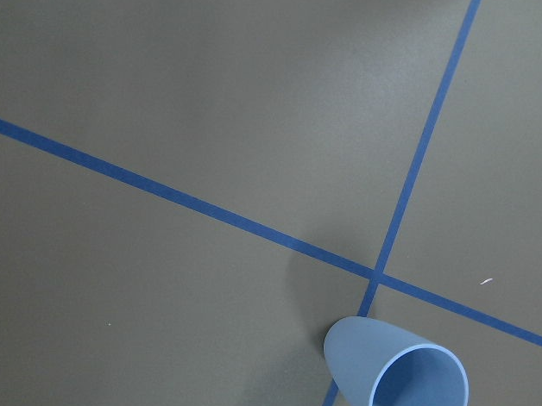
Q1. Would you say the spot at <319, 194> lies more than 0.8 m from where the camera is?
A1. no

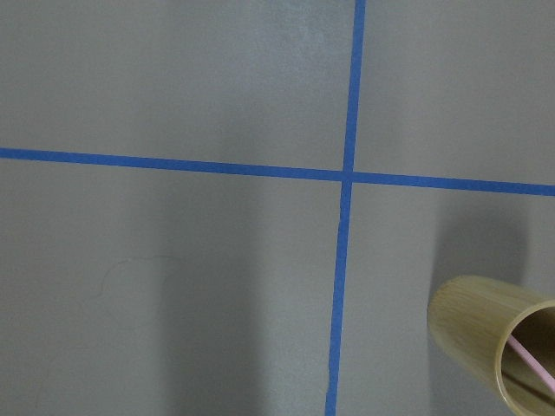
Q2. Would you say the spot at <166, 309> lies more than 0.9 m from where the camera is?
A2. no

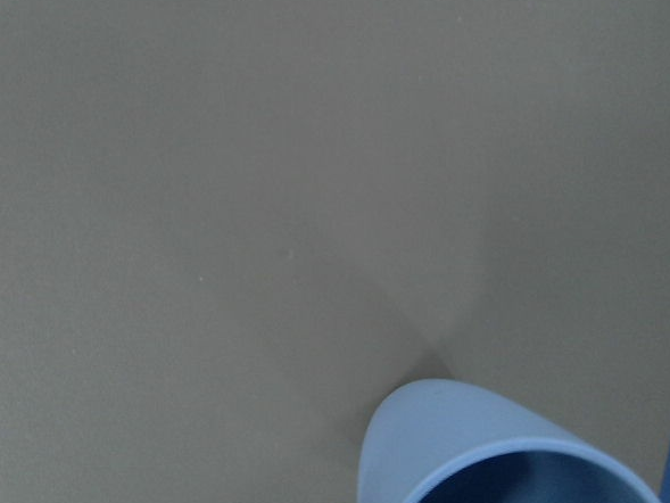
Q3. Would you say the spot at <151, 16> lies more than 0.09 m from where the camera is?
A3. yes

